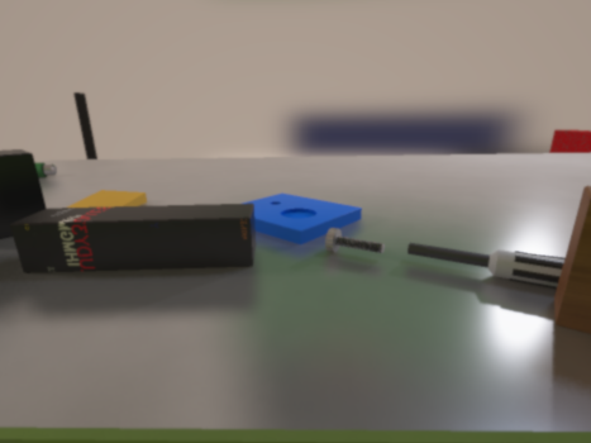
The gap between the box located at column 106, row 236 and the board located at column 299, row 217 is 2.0 cm.
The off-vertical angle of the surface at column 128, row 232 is 0 degrees.
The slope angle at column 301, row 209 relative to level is 7 degrees.
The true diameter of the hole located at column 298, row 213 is 2.7 cm.
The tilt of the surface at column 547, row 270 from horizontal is 67 degrees.
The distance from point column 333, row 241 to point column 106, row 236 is 12.3 cm.
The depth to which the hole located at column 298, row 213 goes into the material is 0.3 cm.
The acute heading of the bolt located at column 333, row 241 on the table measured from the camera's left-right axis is 29 degrees.
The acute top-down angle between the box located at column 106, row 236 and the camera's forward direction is 87 degrees.
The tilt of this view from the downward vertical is 73 degrees.
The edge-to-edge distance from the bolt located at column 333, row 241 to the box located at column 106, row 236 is 4.1 cm.
